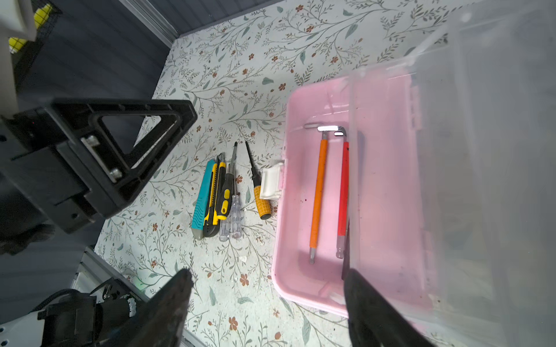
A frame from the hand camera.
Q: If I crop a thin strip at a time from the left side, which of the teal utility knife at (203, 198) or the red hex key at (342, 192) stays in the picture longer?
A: The red hex key.
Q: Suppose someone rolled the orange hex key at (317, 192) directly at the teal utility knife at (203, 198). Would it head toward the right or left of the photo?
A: Left.
